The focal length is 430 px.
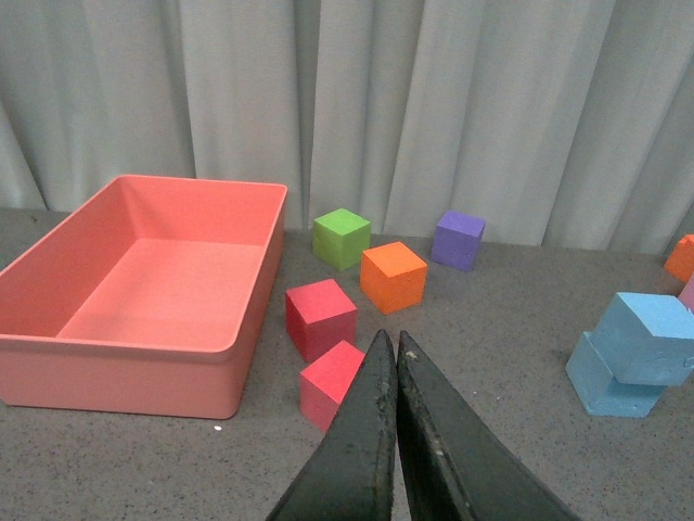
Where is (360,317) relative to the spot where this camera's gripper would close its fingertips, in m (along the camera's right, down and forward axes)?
(0.008, 0.045, 0.442)

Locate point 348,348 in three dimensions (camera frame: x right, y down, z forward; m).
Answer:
(0.002, 0.078, 0.411)

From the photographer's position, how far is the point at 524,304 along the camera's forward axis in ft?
1.93

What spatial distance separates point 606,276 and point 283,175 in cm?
52.6

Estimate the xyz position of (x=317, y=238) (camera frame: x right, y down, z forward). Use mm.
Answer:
(-43, -42, 641)

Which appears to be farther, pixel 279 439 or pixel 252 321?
pixel 252 321

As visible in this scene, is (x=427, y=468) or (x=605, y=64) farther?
(x=605, y=64)

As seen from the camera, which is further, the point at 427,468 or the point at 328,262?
the point at 328,262

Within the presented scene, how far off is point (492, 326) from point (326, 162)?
0.33m

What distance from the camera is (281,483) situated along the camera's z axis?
35.5 centimetres

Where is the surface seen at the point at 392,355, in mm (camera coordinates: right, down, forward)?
(9, 18, 89)

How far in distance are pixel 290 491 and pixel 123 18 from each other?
2.230 ft

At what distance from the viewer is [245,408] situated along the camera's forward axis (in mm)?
417

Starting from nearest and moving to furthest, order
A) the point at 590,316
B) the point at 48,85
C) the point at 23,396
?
the point at 23,396, the point at 590,316, the point at 48,85

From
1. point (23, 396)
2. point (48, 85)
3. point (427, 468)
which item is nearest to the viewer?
point (427, 468)

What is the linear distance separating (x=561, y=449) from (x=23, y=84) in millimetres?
844

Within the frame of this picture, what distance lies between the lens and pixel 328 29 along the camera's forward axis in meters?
0.54

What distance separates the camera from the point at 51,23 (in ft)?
1.94

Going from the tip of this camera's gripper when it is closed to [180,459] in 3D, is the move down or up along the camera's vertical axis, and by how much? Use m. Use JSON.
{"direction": "down", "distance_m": 0.147}

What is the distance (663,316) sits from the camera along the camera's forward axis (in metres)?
0.38

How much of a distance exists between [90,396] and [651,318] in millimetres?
502

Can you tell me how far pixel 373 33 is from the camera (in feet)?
1.88

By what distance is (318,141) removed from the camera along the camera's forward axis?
62.9 cm

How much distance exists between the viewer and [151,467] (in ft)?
1.18

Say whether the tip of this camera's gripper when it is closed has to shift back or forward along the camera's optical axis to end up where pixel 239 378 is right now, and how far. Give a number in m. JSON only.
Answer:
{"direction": "forward", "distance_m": 0.300}

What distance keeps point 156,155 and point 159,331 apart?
1.017 feet

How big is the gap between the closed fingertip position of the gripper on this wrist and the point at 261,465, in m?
0.32
